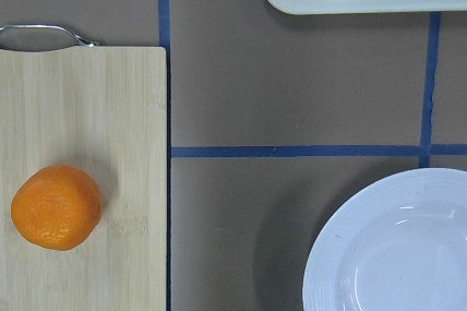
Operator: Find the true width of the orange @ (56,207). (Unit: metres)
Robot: 0.074
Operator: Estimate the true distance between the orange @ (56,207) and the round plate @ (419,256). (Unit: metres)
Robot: 0.341
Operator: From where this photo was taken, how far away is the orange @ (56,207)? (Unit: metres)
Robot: 0.407
